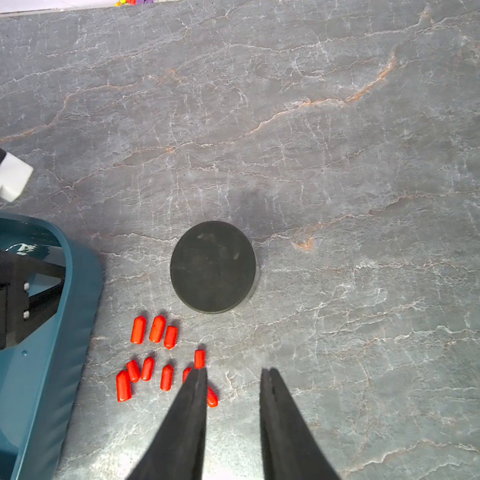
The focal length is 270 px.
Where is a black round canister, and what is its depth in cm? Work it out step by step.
Position in the image: (213, 272)
Edges: (198, 223), (227, 310)
Apparent size = √((227 − 198)² + (310 − 223)²) = 92 px
Physical size ≈ 6.8 cm
Distance = focal length × physical size / apparent size = 270 × 6.8 / 92 = 20.0 cm
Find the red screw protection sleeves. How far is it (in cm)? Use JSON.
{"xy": [167, 379], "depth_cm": 24.7}
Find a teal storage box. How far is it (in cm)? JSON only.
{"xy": [11, 416], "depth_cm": 26.4}
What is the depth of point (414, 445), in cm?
21.5
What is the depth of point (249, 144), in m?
0.297
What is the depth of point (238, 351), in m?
0.249
